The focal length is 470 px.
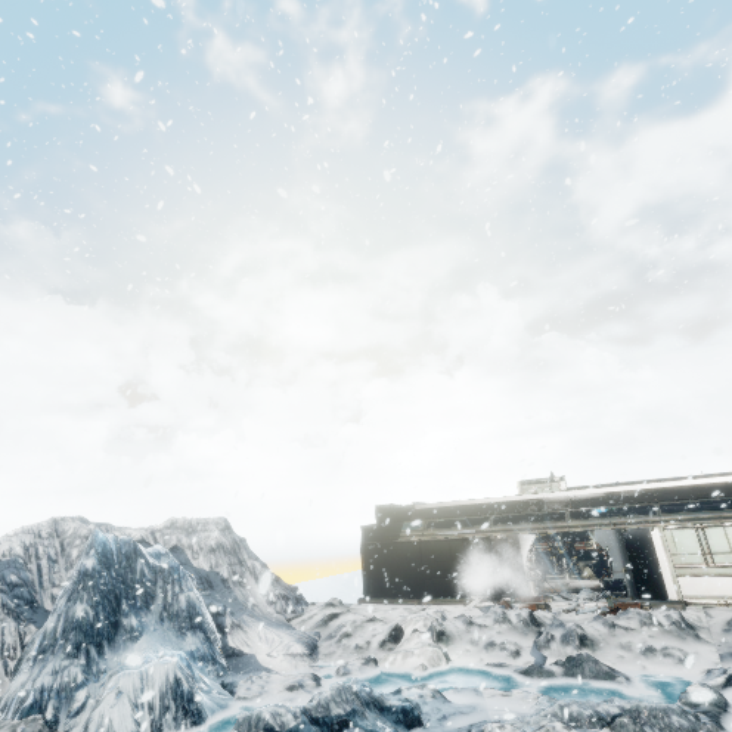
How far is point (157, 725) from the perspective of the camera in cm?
1230

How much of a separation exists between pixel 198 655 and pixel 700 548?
1927cm

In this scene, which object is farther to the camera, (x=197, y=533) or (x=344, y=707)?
(x=197, y=533)

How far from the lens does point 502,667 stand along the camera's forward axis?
1608 cm

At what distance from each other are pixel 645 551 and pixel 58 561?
81.3ft

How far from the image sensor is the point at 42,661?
14.7m

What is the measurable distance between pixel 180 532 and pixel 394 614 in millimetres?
11341

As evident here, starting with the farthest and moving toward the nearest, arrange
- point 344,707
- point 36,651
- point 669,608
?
1. point 669,608
2. point 36,651
3. point 344,707

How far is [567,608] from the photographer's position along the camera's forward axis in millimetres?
19649

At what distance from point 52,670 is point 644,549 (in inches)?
865

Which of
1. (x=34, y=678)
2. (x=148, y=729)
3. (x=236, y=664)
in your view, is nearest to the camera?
(x=148, y=729)

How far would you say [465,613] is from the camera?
21160mm

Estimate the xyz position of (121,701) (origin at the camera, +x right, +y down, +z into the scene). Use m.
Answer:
(-6.50, 8.91, 12.45)

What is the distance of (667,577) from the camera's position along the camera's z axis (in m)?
19.8

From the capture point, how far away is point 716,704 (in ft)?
39.4

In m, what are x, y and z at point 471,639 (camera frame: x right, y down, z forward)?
(3.81, 10.10, 17.94)

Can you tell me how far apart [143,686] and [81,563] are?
275 inches

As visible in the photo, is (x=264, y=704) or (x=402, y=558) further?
(x=402, y=558)

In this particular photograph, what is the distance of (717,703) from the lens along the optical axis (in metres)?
12.1

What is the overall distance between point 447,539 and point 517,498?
4687 millimetres

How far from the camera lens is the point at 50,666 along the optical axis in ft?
47.3

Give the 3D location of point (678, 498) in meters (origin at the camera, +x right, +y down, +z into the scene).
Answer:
(13.75, 5.89, 21.92)

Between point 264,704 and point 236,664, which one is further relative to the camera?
point 236,664
